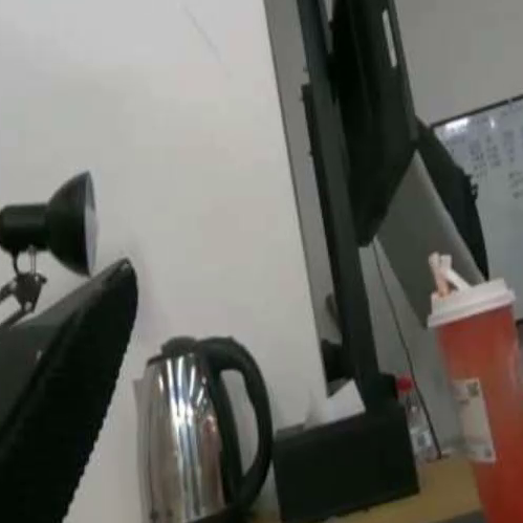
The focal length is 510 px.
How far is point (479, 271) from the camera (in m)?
1.642
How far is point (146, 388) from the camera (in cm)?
77.2
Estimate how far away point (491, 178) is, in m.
2.836
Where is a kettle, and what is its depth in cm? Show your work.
Location: (199, 495)
Edge pixels: (139, 454), (272, 450)
Span in the image = sqrt((272 - 139)^2 + (454 - 450)^2) = 133 px
Actual span ≈ 19.9 cm
Depth = focal length * actual span / span in the image = 510 * 19.9 / 133 = 76.3 cm
